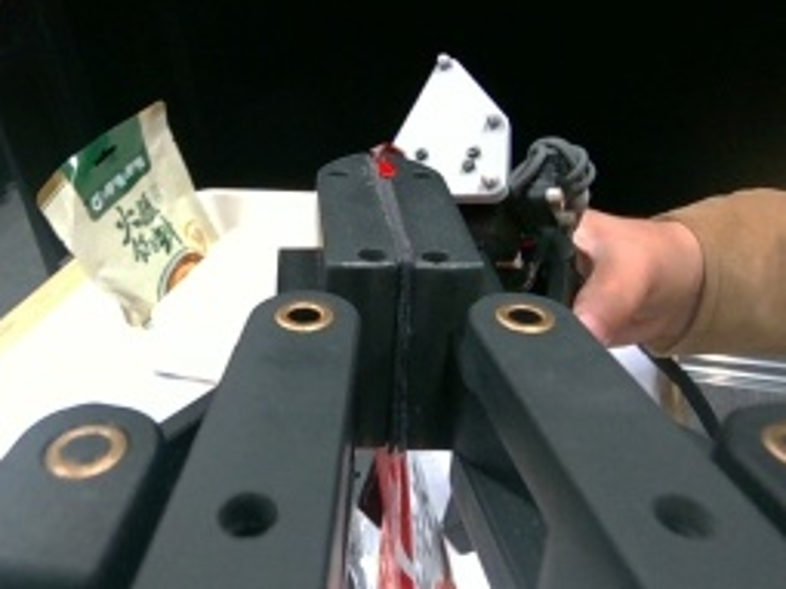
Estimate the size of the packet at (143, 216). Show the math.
Physical size ≈ 12.4 cm
Edges: (91, 142), (183, 273)
Size in the image = √((183 − 91)² + (273 − 142)²) = 160 px
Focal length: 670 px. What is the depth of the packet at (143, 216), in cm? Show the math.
Distance from the camera = focal length × physical size / size in the image = 670 × 12.4 / 160 = 51.9 cm
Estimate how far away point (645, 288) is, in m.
0.300
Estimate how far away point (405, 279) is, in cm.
9.0
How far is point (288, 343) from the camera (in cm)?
7.3
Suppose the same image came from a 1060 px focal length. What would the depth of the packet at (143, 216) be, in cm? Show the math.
Distance from the camera = focal length × physical size / size in the image = 1060 × 12.4 / 160 = 82.2 cm
